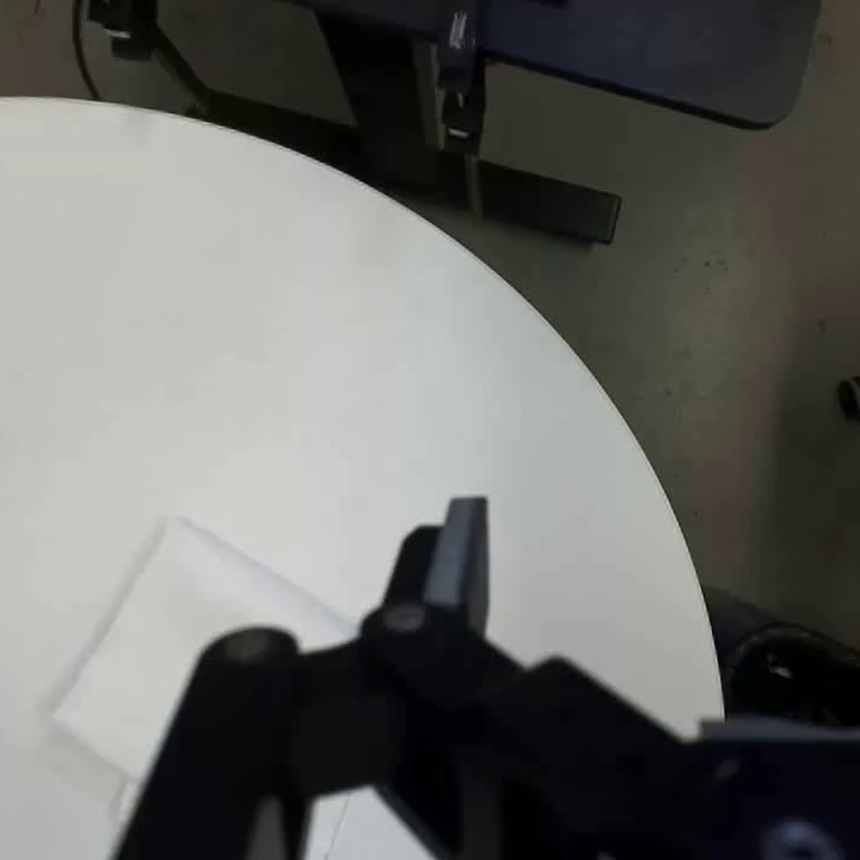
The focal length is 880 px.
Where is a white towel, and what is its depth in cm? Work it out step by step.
Position in the image: (206, 593)
Endpoints: (68, 732), (270, 570)
Apparent span = √((270 - 68)² + (732 - 570)²) = 259 px
Actual span ≈ 17.1 cm
Distance = focal length × actual span / apparent span = 880 × 17.1 / 259 = 58.1 cm
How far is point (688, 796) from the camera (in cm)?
8.0
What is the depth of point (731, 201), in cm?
131.7
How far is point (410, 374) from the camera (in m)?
0.580
